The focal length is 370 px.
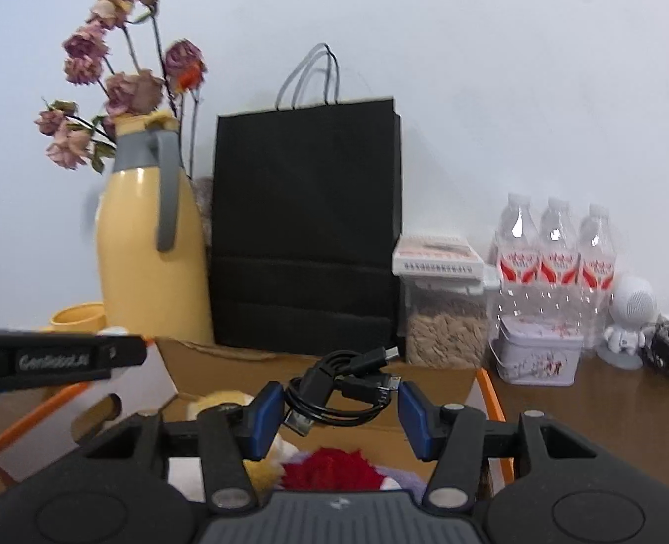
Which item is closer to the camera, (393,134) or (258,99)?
(393,134)

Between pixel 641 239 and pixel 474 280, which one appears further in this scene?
pixel 641 239

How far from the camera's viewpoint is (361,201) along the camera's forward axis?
1.404 feet

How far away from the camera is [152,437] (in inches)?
2.85

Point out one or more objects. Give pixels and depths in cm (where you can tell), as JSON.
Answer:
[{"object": "open cardboard box", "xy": [440, 374], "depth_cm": 29.6}, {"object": "bundled black cable", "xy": [340, 391]}, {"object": "yellow-and-white plush toy", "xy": [222, 399]}, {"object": "bench", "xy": [613, 421], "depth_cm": 29.3}]

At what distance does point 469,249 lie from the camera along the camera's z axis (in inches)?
17.03

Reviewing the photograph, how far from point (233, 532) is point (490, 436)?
7.0cm

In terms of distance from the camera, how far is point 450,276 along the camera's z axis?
0.374 metres

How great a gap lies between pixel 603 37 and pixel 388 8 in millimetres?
355

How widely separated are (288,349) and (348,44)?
18.43 inches

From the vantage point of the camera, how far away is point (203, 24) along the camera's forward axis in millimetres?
546

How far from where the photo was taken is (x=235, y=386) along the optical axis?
1.131 feet

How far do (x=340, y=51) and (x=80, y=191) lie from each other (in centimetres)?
64.7

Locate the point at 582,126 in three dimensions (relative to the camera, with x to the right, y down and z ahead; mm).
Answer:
(369, -228, 431)

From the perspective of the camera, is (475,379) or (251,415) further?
(475,379)

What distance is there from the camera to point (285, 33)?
0.518 meters

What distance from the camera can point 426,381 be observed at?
30.0 centimetres

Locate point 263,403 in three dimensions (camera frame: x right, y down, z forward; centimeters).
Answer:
(-2.2, 4.0, 10.7)
